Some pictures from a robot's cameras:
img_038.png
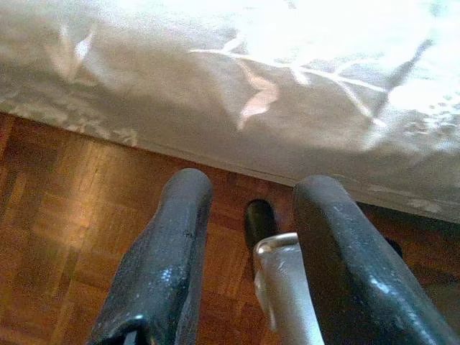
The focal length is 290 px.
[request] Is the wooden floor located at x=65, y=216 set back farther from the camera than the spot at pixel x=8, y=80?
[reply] yes
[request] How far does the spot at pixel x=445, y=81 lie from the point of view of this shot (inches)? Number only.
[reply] 9.9
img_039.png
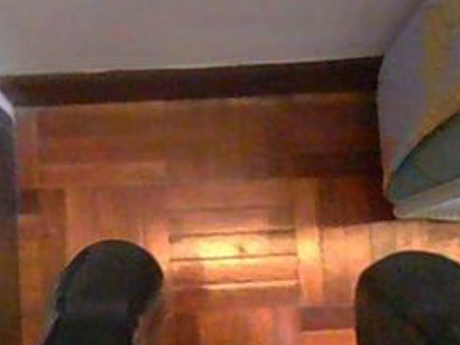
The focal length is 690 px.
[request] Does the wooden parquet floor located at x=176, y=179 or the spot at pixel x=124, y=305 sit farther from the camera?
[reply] wooden parquet floor located at x=176, y=179
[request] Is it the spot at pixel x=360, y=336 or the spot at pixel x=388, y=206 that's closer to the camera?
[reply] spot at pixel x=360, y=336
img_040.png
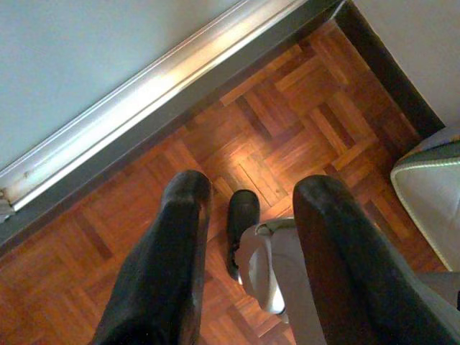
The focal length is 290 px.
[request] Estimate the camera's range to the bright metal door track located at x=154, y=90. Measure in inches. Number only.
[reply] 21.4
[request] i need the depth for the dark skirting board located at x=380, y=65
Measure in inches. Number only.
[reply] 25.6
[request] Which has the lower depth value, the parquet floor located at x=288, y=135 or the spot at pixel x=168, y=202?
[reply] spot at pixel x=168, y=202
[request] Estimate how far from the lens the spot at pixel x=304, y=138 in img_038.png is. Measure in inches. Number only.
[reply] 11.3
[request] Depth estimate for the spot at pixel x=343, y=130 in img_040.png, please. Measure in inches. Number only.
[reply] 26.1
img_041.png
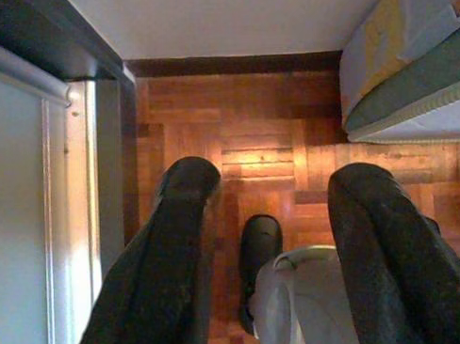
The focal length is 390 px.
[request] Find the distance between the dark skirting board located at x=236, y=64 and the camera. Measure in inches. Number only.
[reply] 25.4
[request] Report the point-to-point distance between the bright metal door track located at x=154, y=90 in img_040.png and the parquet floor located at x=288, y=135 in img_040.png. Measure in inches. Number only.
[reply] 12.1
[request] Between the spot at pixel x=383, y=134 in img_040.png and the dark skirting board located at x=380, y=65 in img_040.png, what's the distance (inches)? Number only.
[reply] 6.1
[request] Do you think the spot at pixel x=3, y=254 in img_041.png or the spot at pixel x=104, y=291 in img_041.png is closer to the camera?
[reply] spot at pixel x=104, y=291 in img_041.png
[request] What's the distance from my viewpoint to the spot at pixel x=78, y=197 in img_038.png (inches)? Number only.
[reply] 27.1
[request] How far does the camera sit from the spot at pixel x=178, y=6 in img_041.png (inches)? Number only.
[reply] 16.5
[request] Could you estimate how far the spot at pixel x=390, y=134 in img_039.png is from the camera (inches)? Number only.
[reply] 24.0
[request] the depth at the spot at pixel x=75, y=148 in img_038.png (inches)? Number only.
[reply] 26.9
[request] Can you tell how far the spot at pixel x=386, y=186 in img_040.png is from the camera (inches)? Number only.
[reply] 26.1
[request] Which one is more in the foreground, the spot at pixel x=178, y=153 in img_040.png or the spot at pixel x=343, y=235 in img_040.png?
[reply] spot at pixel x=343, y=235 in img_040.png
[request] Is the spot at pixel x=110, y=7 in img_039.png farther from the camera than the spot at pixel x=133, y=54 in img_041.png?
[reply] no
